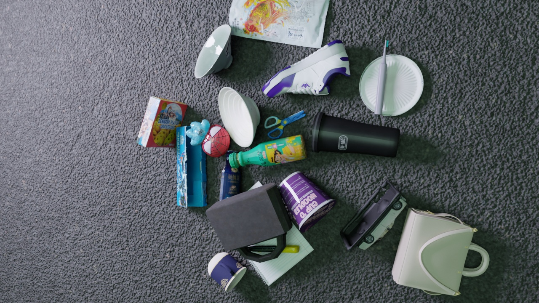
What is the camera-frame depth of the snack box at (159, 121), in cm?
114.7
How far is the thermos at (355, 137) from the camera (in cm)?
98.1
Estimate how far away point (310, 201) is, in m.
0.97
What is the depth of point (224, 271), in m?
1.06
